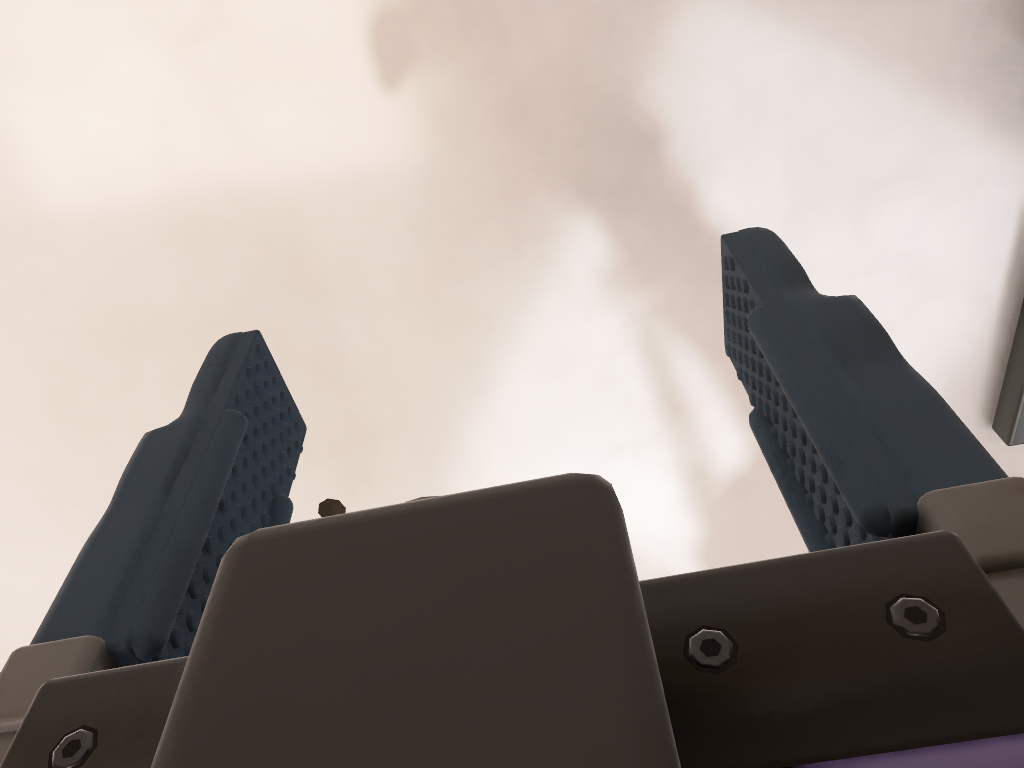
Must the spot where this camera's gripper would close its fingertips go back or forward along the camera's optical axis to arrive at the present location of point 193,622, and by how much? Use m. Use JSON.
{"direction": "back", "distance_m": 0.050}

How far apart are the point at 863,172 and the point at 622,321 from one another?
0.108m

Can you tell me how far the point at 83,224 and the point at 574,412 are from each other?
0.711ft

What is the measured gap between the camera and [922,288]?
1.039 feet

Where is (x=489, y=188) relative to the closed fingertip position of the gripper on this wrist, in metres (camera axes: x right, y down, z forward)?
(-0.006, -0.064, 0.124)

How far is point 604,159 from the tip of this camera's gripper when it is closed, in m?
0.145

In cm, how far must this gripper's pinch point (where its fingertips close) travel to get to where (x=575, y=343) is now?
17.1

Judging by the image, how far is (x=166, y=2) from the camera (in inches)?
9.43

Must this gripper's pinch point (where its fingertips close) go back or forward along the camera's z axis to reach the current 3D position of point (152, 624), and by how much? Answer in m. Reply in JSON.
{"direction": "back", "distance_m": 0.061}

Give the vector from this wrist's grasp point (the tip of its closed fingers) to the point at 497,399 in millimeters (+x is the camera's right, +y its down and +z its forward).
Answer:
(-4, 17, 184)

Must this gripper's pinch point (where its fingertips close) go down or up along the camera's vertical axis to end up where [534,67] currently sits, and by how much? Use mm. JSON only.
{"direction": "up", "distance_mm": 99}

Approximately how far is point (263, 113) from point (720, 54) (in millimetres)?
161

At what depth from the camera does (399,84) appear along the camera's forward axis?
258 millimetres

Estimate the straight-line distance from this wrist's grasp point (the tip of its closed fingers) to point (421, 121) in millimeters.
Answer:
140

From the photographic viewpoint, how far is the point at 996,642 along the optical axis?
6.1cm

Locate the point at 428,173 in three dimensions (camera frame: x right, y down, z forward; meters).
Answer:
(-0.031, -0.078, 0.277)

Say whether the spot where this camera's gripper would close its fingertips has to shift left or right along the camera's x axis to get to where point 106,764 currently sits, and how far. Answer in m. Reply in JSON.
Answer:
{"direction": "left", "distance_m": 0.035}

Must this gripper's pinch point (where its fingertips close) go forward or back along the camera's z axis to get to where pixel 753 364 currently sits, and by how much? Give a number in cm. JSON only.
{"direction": "back", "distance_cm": 2.1}

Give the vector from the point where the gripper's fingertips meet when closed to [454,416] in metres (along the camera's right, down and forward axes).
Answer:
(-0.024, 0.025, 0.189)

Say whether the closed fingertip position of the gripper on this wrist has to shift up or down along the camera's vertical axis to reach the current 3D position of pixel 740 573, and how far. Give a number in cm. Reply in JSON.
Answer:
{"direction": "down", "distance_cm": 2.8}
